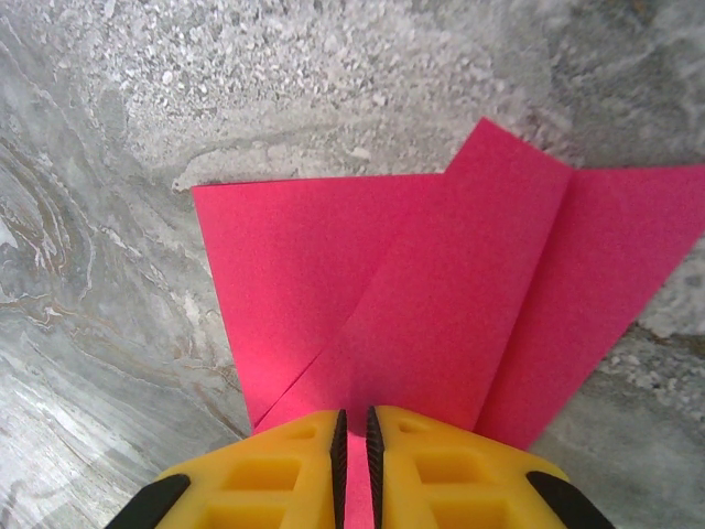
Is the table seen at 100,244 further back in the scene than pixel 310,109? yep
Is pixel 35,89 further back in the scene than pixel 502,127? yep
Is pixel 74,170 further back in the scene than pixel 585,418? yep
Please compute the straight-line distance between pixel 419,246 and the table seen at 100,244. 0.100 m
